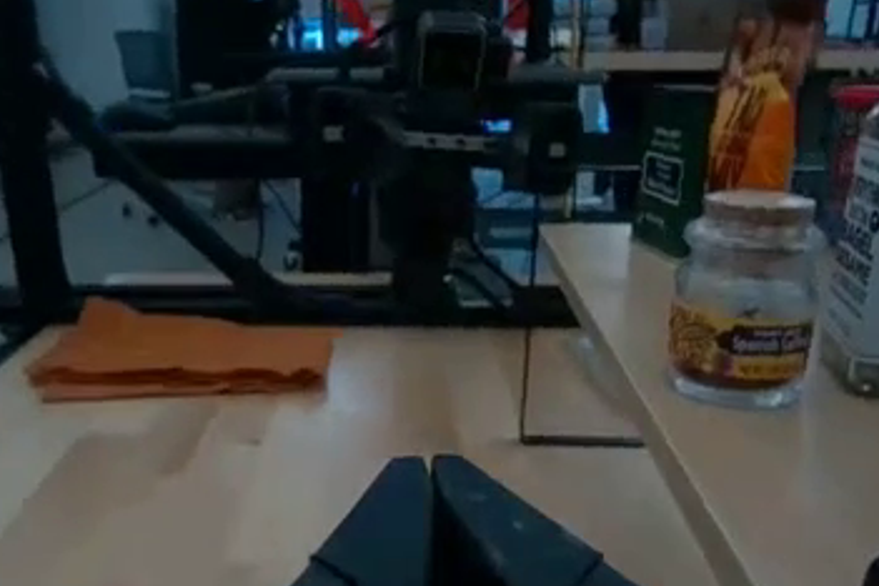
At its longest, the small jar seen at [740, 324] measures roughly 6 cm.
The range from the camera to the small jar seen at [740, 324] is 24 cm.
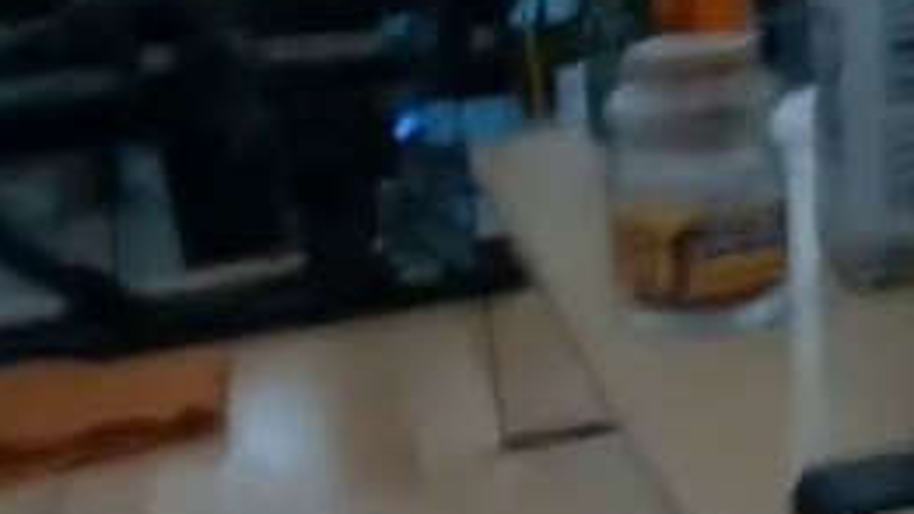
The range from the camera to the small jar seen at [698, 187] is 25 cm.
